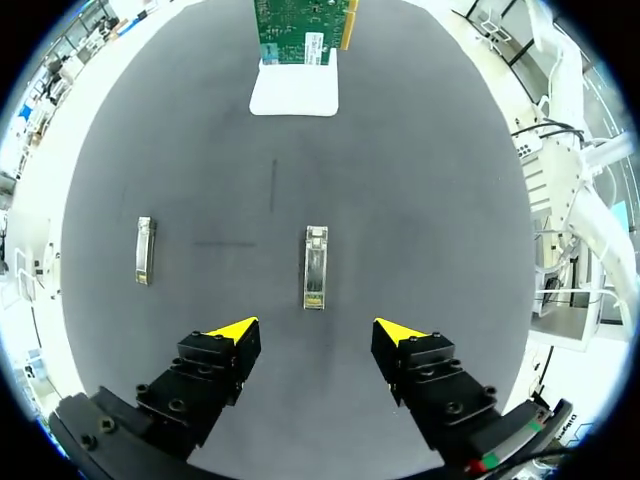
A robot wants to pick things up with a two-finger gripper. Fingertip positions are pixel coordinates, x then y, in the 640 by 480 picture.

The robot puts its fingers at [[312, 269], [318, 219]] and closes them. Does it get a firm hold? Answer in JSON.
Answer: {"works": false, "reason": "slips"}

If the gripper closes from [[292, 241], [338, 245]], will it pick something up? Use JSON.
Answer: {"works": true}

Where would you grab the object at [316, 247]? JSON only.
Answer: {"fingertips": [[290, 243], [340, 244]]}

